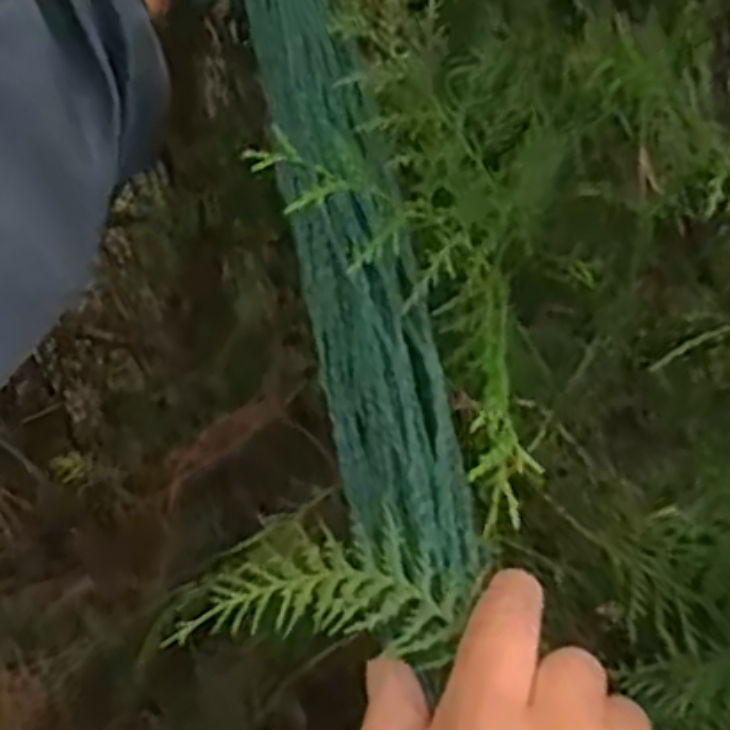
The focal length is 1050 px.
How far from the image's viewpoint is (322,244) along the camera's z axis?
38.4 centimetres

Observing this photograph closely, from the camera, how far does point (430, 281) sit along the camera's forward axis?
1.186 ft

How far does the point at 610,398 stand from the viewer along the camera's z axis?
1.574 ft

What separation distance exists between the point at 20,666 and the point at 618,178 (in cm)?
52.3

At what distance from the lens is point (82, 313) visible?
97.7 centimetres

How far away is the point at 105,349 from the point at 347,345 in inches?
25.67

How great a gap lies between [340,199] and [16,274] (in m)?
0.122

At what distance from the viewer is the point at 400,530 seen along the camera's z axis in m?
0.342

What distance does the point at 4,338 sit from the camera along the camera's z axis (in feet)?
1.231

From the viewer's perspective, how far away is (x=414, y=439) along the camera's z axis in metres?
0.356

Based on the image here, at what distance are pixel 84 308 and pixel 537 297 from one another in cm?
60.2

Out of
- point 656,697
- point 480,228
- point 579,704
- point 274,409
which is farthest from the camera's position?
point 274,409

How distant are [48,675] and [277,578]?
46.9 cm

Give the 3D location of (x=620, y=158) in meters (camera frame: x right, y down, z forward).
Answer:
(0.110, -0.089, 0.454)

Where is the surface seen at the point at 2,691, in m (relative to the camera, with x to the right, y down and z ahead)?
(-0.246, 0.220, 0.722)

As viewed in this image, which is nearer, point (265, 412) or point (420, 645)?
point (420, 645)

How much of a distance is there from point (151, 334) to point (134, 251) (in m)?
0.082

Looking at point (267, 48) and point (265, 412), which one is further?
point (265, 412)

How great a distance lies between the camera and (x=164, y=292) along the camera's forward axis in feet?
3.226

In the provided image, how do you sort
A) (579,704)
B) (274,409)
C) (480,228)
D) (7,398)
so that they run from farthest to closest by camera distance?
(7,398)
(274,409)
(480,228)
(579,704)

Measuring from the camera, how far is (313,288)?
1.267 feet

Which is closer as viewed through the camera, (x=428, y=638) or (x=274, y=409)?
(x=428, y=638)

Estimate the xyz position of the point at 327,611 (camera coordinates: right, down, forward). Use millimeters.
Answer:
(-12, 75, 328)
